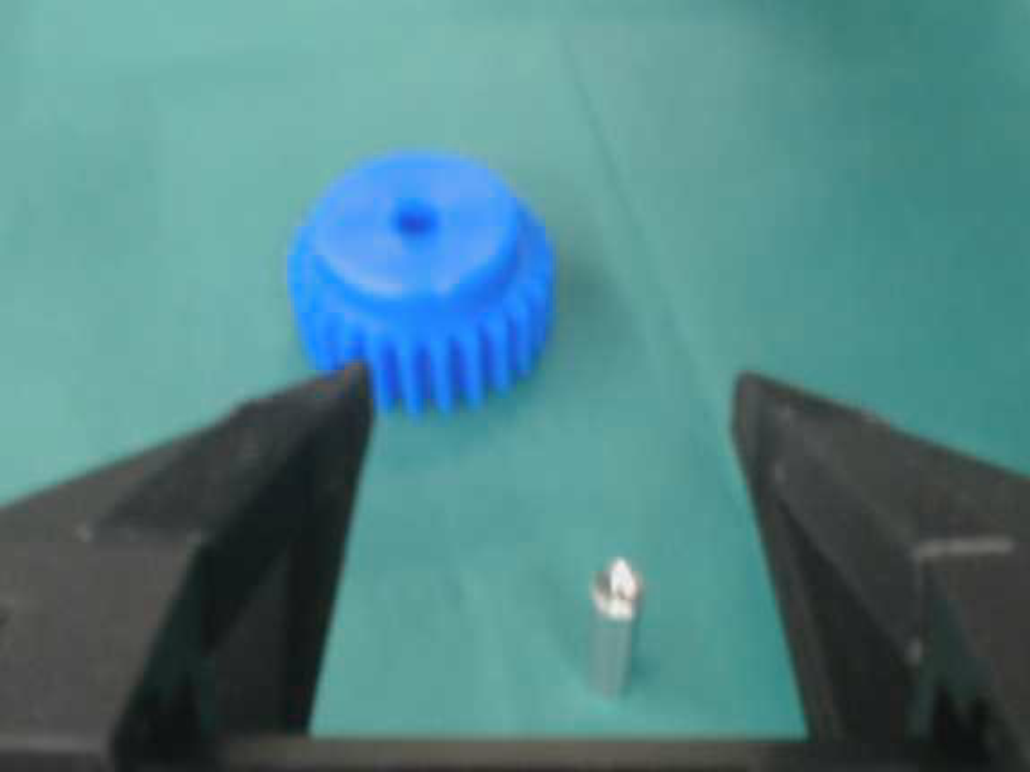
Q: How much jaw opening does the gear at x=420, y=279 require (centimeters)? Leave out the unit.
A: 7.9
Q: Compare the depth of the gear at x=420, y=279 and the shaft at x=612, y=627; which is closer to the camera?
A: shaft
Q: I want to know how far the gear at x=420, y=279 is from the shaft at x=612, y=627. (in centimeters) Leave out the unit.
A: 11.4
